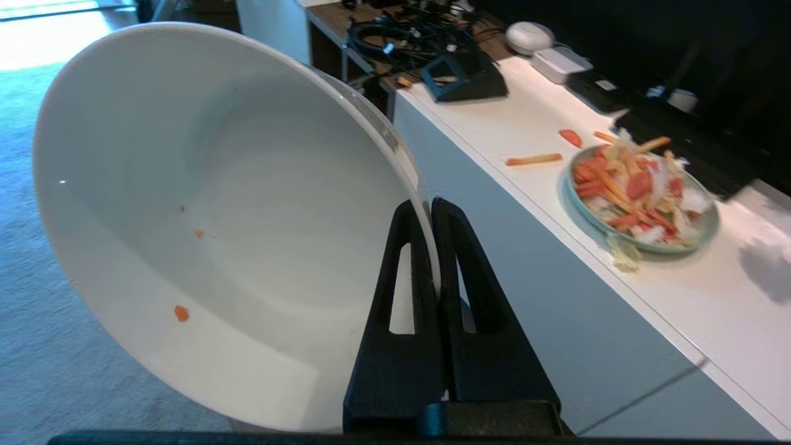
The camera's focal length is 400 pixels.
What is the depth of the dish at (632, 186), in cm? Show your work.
Physical size ≈ 18.7 cm
Endpoints: (601, 144), (681, 252)
Size in pixels = √((681 - 601)² + (252 - 144)²) = 134 px
Distance = focal length · physical size / size in pixels = 400 · 18.7 / 134 = 55.8 cm
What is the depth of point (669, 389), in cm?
44.1
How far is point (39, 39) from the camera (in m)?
1.518
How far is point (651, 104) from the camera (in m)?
0.674
